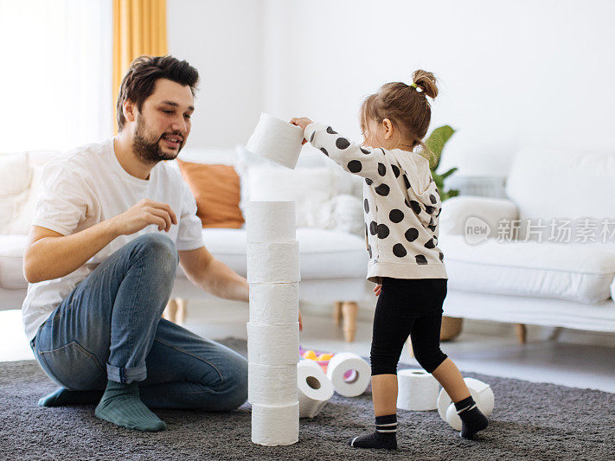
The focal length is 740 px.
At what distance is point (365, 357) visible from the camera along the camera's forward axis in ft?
9.06

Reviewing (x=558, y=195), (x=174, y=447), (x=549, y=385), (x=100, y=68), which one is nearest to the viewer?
(x=174, y=447)

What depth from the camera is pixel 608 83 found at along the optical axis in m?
3.38

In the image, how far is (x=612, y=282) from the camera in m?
2.44

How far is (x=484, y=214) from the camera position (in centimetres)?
308

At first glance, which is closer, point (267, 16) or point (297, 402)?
point (297, 402)

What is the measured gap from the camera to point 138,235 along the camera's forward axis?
6.42 feet

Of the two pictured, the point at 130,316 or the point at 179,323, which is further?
the point at 179,323

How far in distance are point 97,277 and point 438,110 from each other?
8.45ft

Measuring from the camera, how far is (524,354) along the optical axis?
3.04m

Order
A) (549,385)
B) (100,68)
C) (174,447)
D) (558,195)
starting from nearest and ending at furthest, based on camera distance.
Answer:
1. (174,447)
2. (549,385)
3. (558,195)
4. (100,68)

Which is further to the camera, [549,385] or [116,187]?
[549,385]

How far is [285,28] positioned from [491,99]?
1628 mm

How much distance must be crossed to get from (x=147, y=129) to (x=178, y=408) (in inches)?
29.2

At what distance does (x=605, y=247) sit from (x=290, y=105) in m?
2.36

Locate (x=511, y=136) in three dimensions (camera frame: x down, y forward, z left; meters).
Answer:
(-0.47, 3.68, -1.01)

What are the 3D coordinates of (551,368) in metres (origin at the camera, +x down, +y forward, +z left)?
(0.51, 2.73, -0.90)

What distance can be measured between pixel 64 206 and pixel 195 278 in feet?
1.58

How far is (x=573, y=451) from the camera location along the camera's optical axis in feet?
5.41

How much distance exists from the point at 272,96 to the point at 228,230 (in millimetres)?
1887

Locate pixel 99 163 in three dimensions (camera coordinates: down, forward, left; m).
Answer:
(-0.17, 1.91, 0.53)

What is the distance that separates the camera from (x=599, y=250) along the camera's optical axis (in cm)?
259

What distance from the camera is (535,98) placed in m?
3.60
